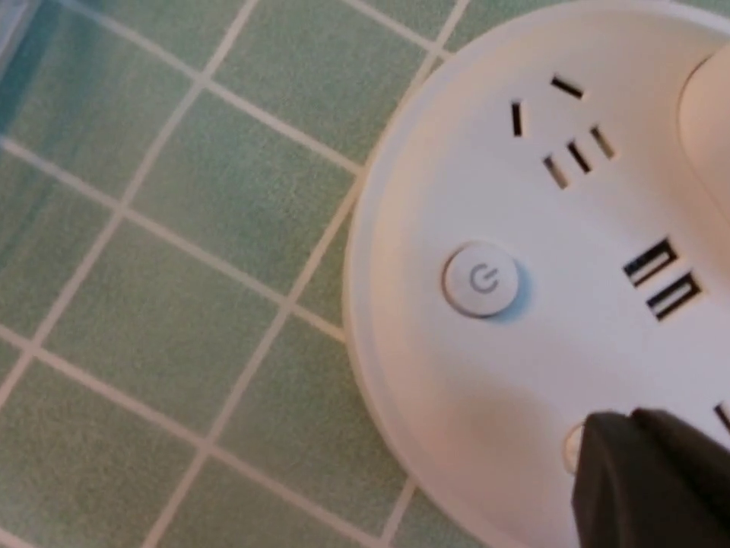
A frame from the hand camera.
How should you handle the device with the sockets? Keep it dry, and don't push your fingers or any metal into its socket slots, as it may be live.
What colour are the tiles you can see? The tiles are green with pale grout lines between them.
depth from camera for pixel 680,146
Answer in a sentence. The z-distance from the camera to pixel 680,146 is 0.150m.
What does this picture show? A round white power strip with socket slots, two USB ports and a power button sits on a green tiled surface, with a dark object at the lower right that looks like part of the gripper.
Depth estimate for pixel 331,327, please. Answer in a sentence. Pixel 331,327 is at a depth of 0.170m.
Can you tell me whether pixel 86,444 or the power symbol at 480,280 is closer to the camera? Answer in a sentence. When pixel 86,444 and the power symbol at 480,280 are compared by distance to the camera, the closer is the power symbol at 480,280.
